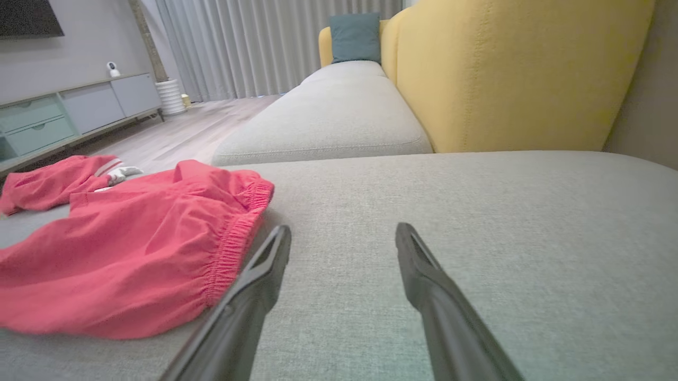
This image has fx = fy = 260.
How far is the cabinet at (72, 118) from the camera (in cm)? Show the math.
True size ≈ 38.0 cm
Endpoints: (61, 90), (82, 141)
Size in pixels = √((82 - 61)² + (141 - 90)²) = 55 px
Depth = focal length · true size / size in pixels = 260 · 38.0 / 55 = 179.6 cm
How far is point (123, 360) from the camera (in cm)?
16.8
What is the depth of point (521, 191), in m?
0.282
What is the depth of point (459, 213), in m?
0.255
